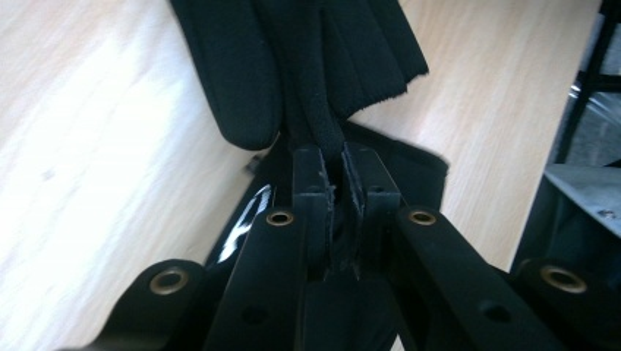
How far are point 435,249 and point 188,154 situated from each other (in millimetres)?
132

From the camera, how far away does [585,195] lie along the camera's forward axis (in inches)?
10.67

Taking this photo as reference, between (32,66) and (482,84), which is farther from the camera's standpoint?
(482,84)

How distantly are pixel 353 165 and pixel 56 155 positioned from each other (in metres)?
0.145

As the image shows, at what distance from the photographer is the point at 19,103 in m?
0.152

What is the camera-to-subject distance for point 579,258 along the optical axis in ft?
0.804

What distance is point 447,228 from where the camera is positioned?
7.2 cm

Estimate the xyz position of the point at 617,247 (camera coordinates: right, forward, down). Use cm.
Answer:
(23.7, 24.3, 5.6)

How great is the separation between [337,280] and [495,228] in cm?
10.2

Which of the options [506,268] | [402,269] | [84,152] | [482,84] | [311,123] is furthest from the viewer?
[482,84]

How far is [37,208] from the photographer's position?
144 mm

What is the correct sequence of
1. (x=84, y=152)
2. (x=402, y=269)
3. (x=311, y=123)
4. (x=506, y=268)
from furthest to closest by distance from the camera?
(x=506, y=268), (x=84, y=152), (x=311, y=123), (x=402, y=269)

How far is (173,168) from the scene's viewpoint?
15.8 cm

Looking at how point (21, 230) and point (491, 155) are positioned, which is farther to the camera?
point (491, 155)

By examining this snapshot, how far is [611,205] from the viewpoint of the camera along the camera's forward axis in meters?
0.259

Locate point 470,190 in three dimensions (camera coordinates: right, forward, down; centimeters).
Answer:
(9.3, 18.2, 0.9)

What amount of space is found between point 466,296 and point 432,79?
0.167 metres

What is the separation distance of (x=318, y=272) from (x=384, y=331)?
83mm

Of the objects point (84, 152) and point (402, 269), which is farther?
point (84, 152)

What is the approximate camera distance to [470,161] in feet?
0.608

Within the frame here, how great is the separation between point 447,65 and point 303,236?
0.172 metres

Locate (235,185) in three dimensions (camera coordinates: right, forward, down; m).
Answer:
(-0.038, 0.161, 0.005)

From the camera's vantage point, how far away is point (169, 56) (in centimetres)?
16.9
